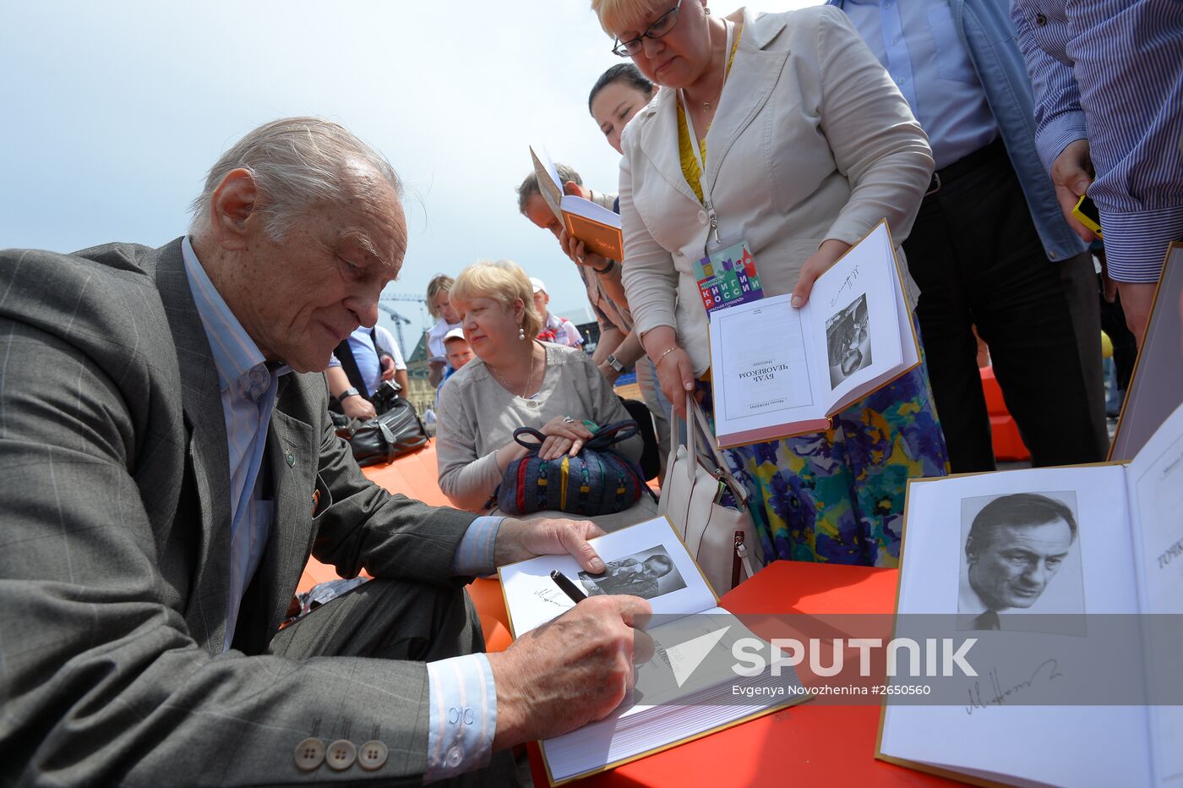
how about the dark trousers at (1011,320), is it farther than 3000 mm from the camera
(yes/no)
no
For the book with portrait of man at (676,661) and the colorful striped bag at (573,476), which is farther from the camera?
the colorful striped bag
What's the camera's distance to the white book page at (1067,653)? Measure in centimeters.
57.6 cm
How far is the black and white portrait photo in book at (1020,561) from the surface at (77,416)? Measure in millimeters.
773 mm
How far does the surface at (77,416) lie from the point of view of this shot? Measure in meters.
0.676 m
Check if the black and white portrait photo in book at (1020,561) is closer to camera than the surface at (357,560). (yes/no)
yes
